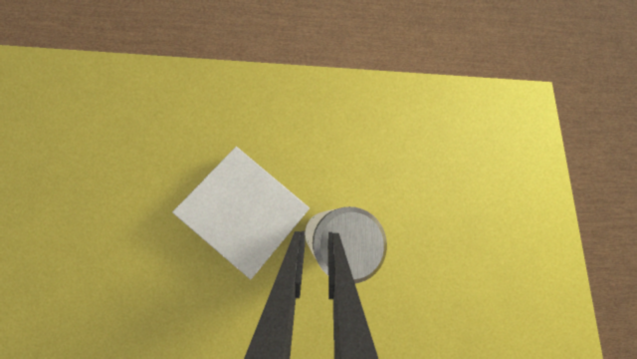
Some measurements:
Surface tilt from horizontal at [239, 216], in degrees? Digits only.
0
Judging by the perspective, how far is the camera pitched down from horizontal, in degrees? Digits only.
79
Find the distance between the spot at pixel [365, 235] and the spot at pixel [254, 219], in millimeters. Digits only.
135
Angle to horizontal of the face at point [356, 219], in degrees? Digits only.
0
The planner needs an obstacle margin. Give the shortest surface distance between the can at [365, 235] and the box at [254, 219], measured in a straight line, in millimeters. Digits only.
10
